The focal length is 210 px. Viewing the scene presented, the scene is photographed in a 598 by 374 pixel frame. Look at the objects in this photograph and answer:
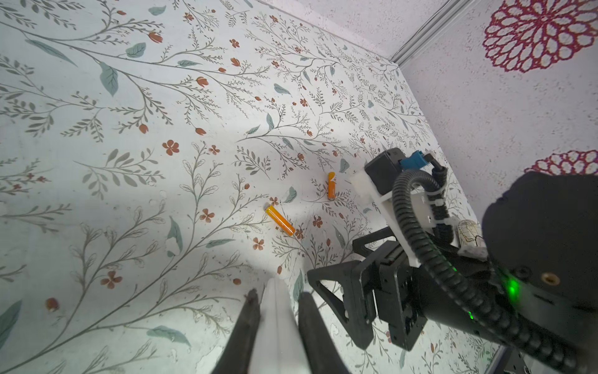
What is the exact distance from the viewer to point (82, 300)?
0.499ft

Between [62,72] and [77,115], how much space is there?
47 millimetres

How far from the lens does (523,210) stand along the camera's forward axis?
99 millimetres

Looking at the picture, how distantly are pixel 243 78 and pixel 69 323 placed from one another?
0.312 metres

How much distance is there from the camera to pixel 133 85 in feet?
0.756

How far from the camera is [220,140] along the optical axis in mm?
259

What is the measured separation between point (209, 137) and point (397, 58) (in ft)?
2.515

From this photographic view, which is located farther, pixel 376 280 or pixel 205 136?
pixel 205 136

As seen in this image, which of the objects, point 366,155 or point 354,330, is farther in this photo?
point 366,155

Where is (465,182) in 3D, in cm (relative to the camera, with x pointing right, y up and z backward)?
(53.7, 0.7, -60.8)

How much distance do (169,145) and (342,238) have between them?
24.5cm

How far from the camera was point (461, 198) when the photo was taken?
1.819 ft

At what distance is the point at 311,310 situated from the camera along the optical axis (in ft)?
0.246

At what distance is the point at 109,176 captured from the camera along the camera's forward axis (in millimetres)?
189

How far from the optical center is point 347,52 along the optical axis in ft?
1.777

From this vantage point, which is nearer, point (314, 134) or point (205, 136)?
point (205, 136)

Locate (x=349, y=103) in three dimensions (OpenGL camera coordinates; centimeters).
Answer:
(14.8, 16.3, -45.0)

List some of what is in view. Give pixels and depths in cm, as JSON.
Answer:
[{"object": "remote control", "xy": [274, 326], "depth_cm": 7.0}]
